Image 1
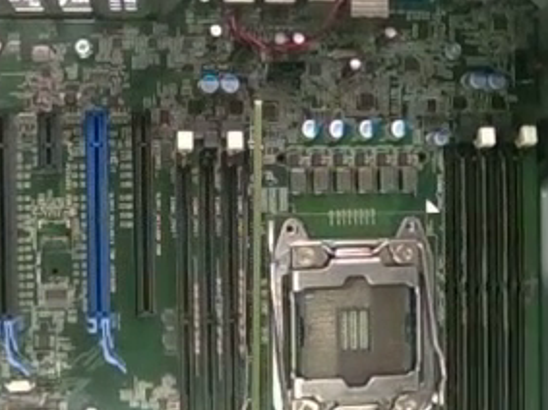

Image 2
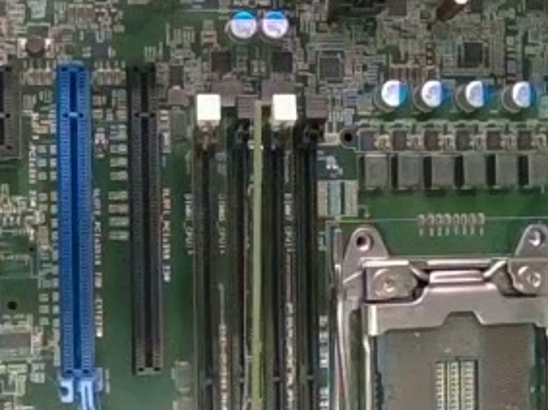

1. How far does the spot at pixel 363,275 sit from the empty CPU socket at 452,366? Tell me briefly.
About 1.6 inches, straight-line.
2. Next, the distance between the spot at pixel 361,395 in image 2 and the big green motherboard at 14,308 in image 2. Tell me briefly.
Roughly 4.3 inches in a straight line.
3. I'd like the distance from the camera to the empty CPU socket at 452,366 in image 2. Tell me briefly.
About 9.5 inches from the camera.
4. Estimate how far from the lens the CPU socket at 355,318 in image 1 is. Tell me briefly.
About 13.9 inches from the camera.
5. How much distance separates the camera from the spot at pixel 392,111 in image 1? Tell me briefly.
Around 14.2 inches.
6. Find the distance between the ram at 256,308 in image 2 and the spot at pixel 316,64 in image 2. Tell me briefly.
Roughly 3.0 inches.
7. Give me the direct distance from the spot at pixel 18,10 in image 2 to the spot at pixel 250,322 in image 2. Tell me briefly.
approx 4.6 inches
